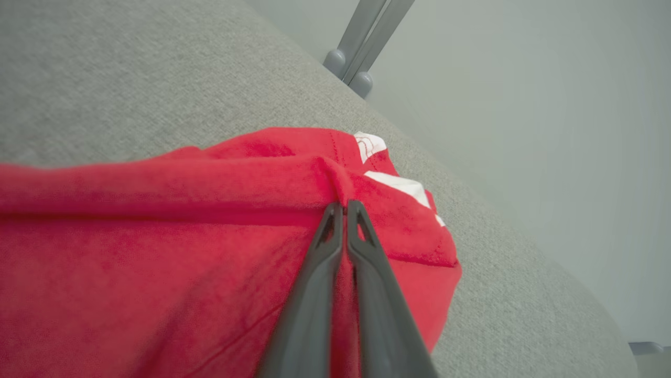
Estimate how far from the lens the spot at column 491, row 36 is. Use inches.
14.8 inches
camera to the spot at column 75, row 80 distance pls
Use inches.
4.7 inches
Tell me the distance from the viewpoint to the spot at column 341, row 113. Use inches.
8.2 inches
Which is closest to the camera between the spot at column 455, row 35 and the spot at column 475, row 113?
The spot at column 455, row 35
